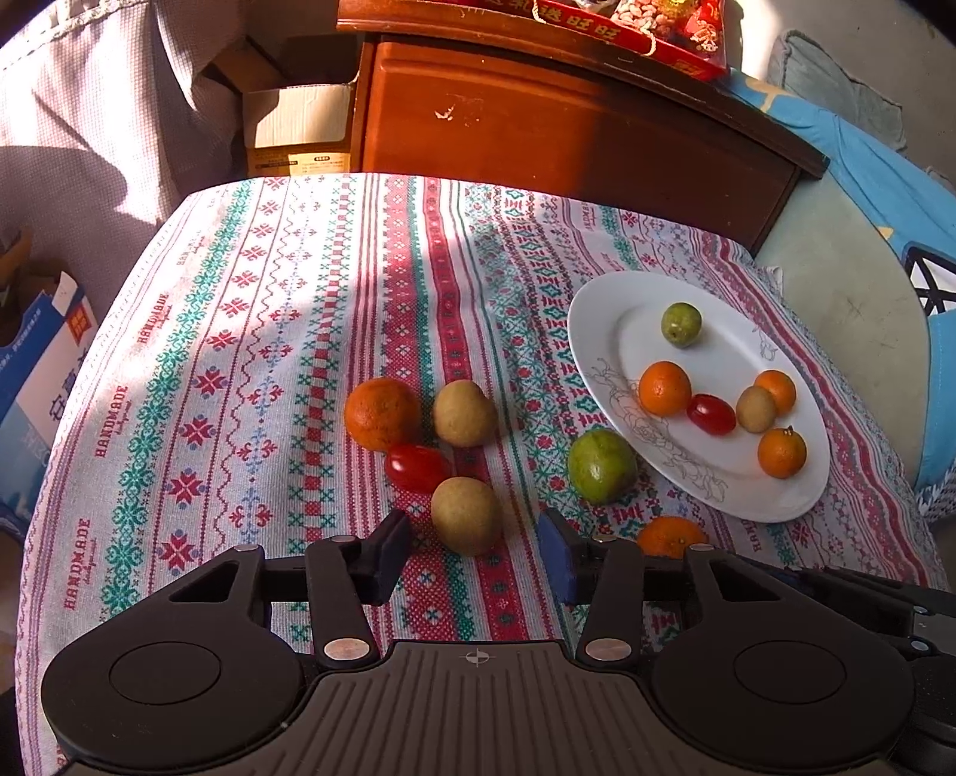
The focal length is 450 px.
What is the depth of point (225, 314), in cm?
21.6
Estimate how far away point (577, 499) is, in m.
0.20
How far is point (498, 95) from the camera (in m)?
0.29
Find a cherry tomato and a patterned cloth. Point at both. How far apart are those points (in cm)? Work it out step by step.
Cherry tomato: pixel (413, 467), depth ≈ 17.3 cm
Patterned cloth: pixel (204, 437), depth ≈ 17.0 cm
Difference across the image ≈ 9.6 cm
Depth difference = 17.3 − 17.0 = 0.3 cm
Straight-line distance = √(difference across the image² + depth difference²) = √(9.6² + 0.3²) = 9.6 cm
